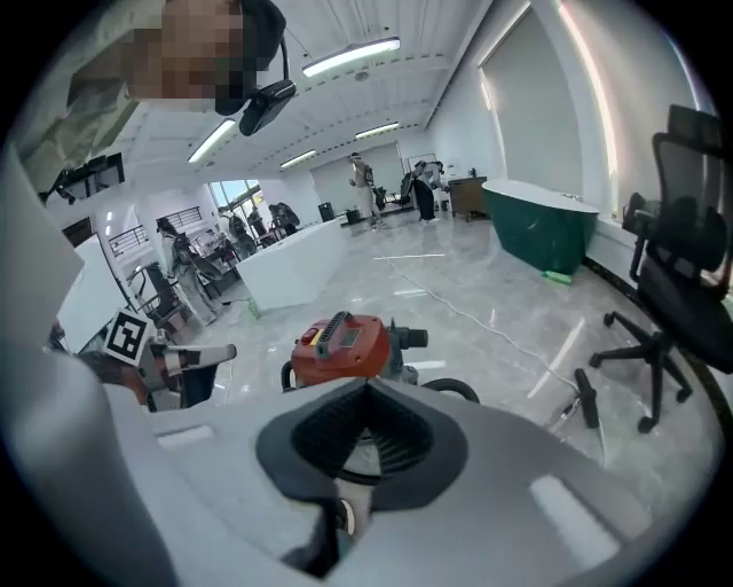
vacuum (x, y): (340, 343)
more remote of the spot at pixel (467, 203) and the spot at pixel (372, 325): spot at pixel (467, 203)
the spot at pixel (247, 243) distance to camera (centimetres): 327
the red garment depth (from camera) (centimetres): Not found.
